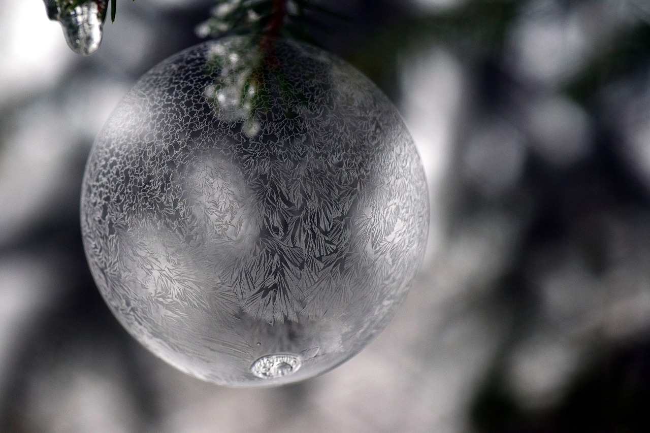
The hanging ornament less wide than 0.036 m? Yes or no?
no
